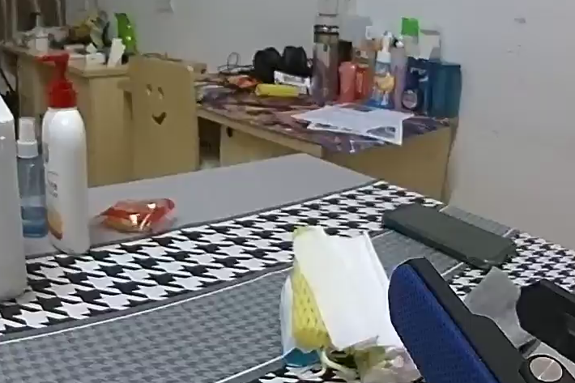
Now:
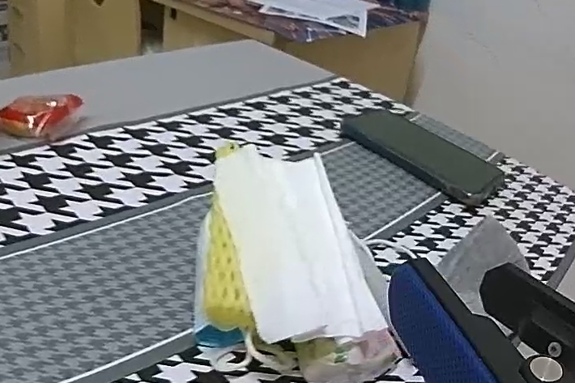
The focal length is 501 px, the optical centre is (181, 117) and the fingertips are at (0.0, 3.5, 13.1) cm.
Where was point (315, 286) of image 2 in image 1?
[368, 317]
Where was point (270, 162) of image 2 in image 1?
[332, 238]
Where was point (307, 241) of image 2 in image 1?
[361, 289]
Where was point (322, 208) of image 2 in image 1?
[370, 269]
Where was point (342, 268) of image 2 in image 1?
[385, 305]
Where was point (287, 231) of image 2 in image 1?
[347, 282]
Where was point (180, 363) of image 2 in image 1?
[274, 378]
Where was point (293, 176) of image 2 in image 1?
[349, 248]
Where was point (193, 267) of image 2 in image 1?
[278, 317]
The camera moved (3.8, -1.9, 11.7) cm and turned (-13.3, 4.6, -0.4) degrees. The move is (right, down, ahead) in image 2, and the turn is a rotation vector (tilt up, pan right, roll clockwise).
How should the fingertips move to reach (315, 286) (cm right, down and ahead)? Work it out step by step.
In image 1: (368, 317)
Lens distortion: too large to triangulate
Depth by eye ~ 22.3 cm
Right of the camera ~ 6.4 cm
Down from the camera ~ 8.1 cm
Offset = (right, down, depth) - fingertips = (6.4, 8.1, 22.3) - (0.0, 3.5, 13.1) = (6.4, 4.6, 9.2) cm
Between the fingers? no
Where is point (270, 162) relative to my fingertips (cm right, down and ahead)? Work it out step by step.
In image 1: (332, 238)
Lens distortion: too large to triangulate
Depth by eye ~ 28.6 cm
Right of the camera = (x - centre x) * depth / focal length = (270 - 181) * 28.6 / 501 = 5.1 cm
Down from the camera = (y - centre y) * depth / focal length = (162 - 117) * 28.6 / 501 = 2.6 cm
Offset = (right, down, depth) - fingertips = (5.1, 2.6, 28.6) - (0.0, 3.5, 13.1) = (5.1, -0.9, 15.5) cm
Between the fingers? no
